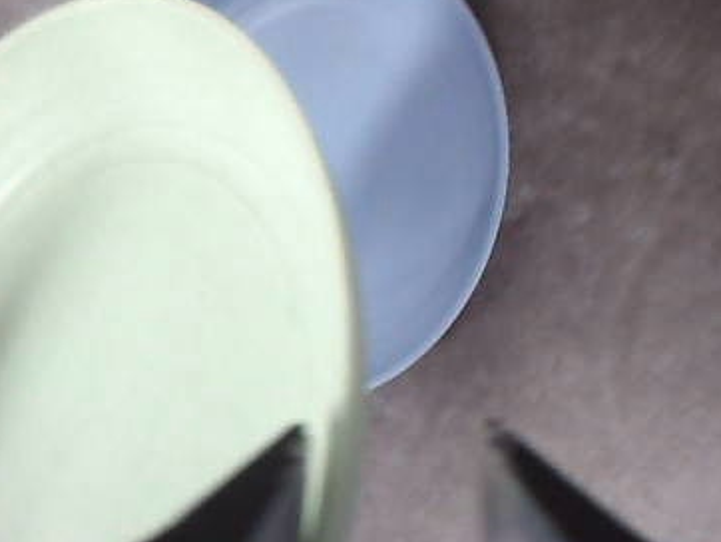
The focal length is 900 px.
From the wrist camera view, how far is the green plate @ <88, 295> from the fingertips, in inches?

3.7 inches

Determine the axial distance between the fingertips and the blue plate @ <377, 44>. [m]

0.279 metres

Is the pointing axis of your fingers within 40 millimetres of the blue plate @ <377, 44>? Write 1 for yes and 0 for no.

1

